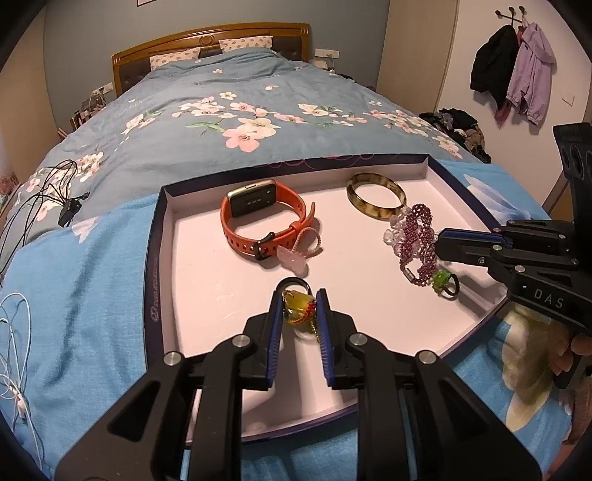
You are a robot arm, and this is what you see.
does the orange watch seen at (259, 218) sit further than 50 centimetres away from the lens No
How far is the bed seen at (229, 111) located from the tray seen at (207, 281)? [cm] 50.4 centimetres
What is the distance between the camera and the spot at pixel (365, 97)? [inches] 33.9 inches
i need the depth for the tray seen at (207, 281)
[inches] 5.7 inches
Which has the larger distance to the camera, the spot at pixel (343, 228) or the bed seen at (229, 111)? The bed seen at (229, 111)
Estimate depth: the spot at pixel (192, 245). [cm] 16.4 centimetres
